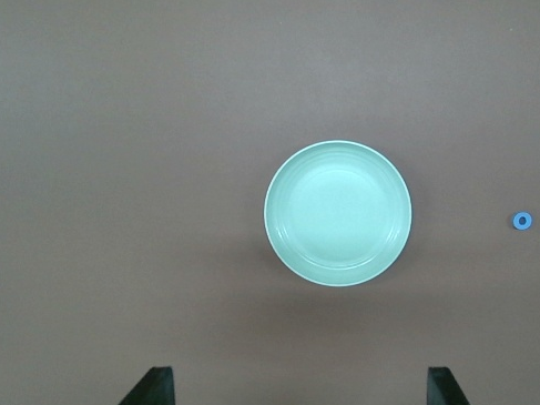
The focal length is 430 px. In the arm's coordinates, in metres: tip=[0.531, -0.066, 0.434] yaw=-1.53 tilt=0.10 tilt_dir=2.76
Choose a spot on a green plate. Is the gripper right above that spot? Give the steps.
Green plate: pixel (337, 203)
Where the gripper would land: (335, 201)
Offset right in the picture ~ 0.004 m
Offset up in the picture ~ -0.002 m
Picture right, in the arm's axes = (cos(yaw), sin(yaw)) = (cos(-1.53), sin(-1.53)) = (0.041, -0.999)
Picture up, in the arm's axes = (-sin(yaw), cos(yaw)) = (0.999, 0.041)
Move = offset right * picture right + offset up * picture up = 0.004 * (0.041, -0.999) + (-0.002) * (0.999, 0.041) = (-0.002, -0.004) m
Goal = tip + move = (0.531, -0.066) + (-0.002, -0.004) = (0.529, -0.070) m
Distance to move = sqrt((-0.002)**2 + (-0.004)**2) = 0.004 m
Lined up (within 0.02 m)? 0.004 < 0.02, so yes
